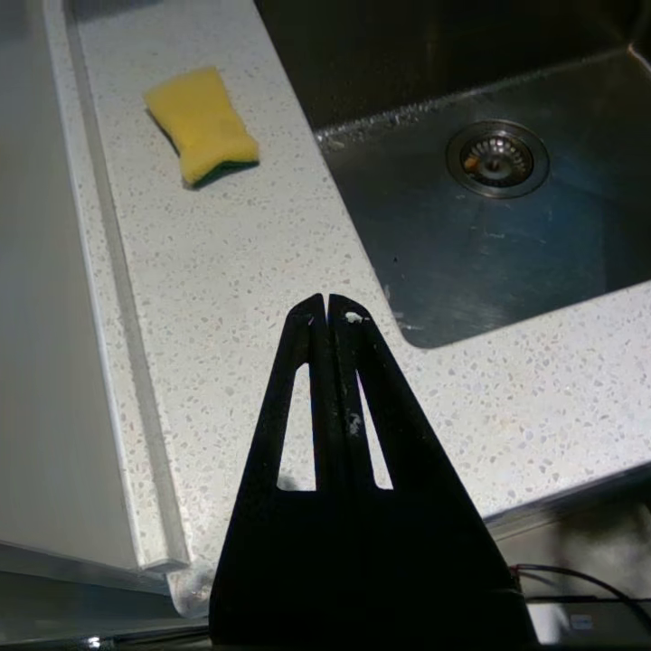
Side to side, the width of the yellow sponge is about 4.7 cm.
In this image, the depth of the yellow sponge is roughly 41.4 cm.
